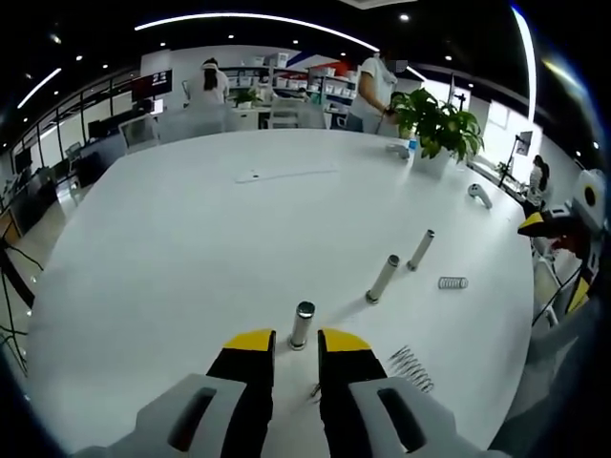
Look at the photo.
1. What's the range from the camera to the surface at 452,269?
9.5 in
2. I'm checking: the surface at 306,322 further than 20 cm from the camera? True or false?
False
